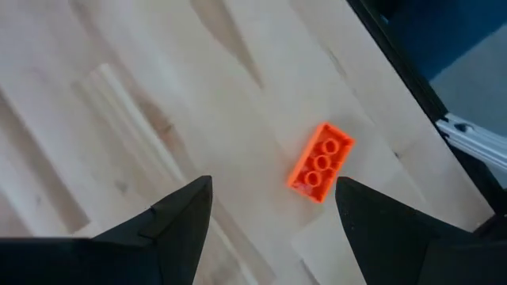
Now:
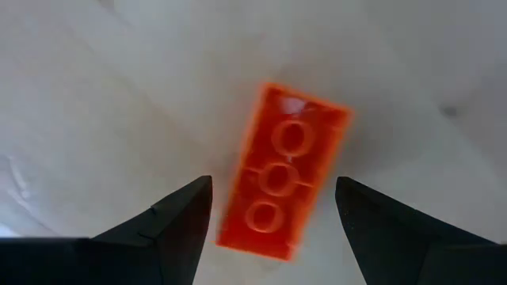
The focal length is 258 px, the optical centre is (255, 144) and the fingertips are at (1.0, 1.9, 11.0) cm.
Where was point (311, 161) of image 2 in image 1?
[337, 157]
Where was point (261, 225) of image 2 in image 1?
[312, 182]
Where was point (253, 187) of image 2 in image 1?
[310, 164]
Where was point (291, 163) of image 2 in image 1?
[329, 157]
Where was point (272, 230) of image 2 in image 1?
[316, 186]
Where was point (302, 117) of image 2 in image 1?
[336, 136]
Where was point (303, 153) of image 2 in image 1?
[334, 153]
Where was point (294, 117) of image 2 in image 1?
[333, 136]
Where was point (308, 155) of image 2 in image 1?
[336, 154]
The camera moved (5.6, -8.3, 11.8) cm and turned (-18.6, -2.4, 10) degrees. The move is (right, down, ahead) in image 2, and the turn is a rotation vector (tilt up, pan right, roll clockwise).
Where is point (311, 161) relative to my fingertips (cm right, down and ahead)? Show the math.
In image 1: (337, 157)
Lens distortion: small
Without the rotation = (337, 157) rotated by (18.6, 2.4, -10) degrees = (347, 55)
Shift in y = 55 - 161 = -106 px
Pixels from centre = 55 - 144 = -89 px
Depth = (focal length * move down - pixels from centre * move ahead) / shift = (258 * (-8.3) - (-89) * 11.8) / (-106) = (-2141.4 - (-1050.2)) / (-106) = -1091.2 / (-106) = 10.3 cm
Right of the camera = (x - centre x) * depth / focal length = (311 - 255) * 10.3 / 258 = 2.2 cm
Down from the camera = (y - centre y) * depth / focal length = (161 - 144) * 10.3 / 258 = 0.7 cm
From the fingertips = (right, down, depth) - fingertips = (2.2, 0.7, 10.3) - (1.0, 1.9, 11.0) = (1.2, -1.2, -0.7) cm
Is that point where the fingertips would close? maybe
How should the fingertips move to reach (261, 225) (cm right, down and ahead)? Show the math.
In image 1: (312, 182)
Lens distortion: small
Without the rotation = (312, 182) rotated by (18.6, 2.4, -10) degrees = (323, 86)
Shift in y = 86 - 225 = -139 px
Pixels from centre = 86 - 144 = -58 px
Depth = (focal length * move down - pixels from centre * move ahead) / shift = (258 * (-8.3) - (-58) * 11.8) / (-139) = (-2141.4 - (-684.4)) / (-139) = -1457 / (-139) = 10.5 cm
Right of the camera = (x - centre x) * depth / focal length = (261 - 255) * 10.5 / 258 = 0.2 cm
Down from the camera = (y - centre y) * depth / focal length = (225 - 144) * 10.5 / 258 = 3.3 cm
From the fingertips = (right, down, depth) - fingertips = (0.2, 3.3, 10.5) - (1.0, 1.9, 11.0) = (-0.8, 1.4, -0.5) cm
Is that point where the fingertips would close? maybe
